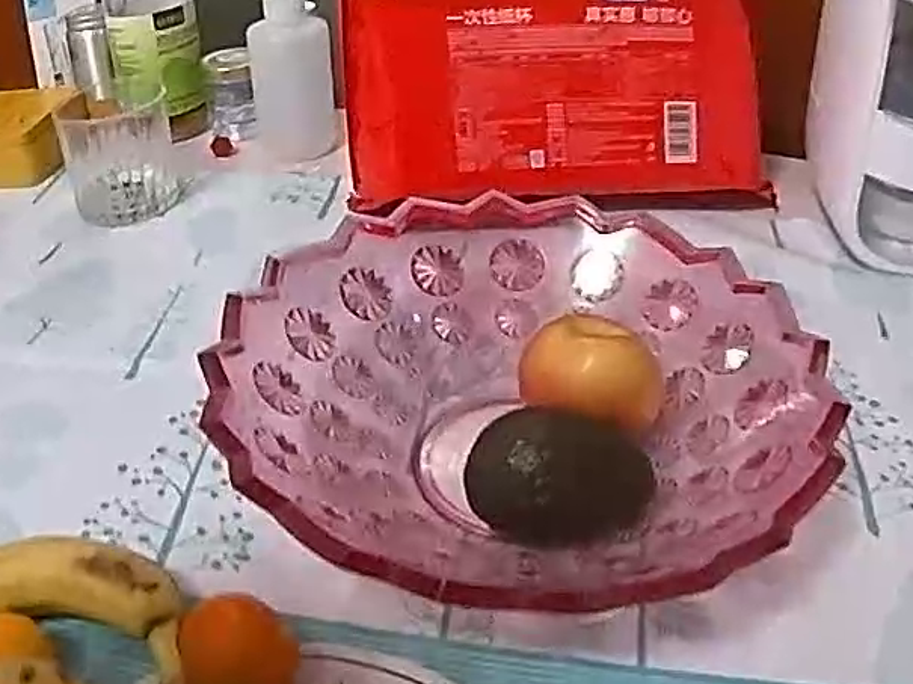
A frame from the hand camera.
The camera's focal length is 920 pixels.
Q: With a gradient filter shading the upper part of the frame, which of the red package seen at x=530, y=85 or the dark avocado receives heavier shading?
A: the red package
Q: If the banana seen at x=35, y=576 and the red package were lined up directly in front of the lens without changing how far each is from it, which would be at least partly hidden, the banana or the red package?
A: the red package
Q: After turning the image 90 degrees clockwise, is the dark avocado below or above the banana?
A: below
Q: To carry something from the banana over to the red package, which direction in the camera image does the arm travel, left or right?
A: right
